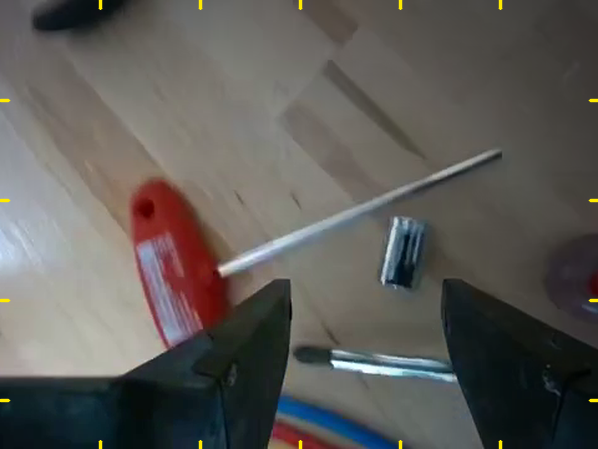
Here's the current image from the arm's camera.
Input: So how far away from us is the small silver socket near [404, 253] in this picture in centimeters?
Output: 12.1 cm
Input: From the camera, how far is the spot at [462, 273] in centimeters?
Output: 12.2 cm
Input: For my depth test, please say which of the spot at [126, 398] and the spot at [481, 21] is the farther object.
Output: The spot at [481, 21]
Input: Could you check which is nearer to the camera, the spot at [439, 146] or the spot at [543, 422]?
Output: The spot at [543, 422]
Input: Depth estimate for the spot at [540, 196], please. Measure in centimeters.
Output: 11.5 cm
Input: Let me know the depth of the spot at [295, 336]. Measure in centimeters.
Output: 14.1 cm
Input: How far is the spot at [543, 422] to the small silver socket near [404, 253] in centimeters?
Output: 6.5 cm
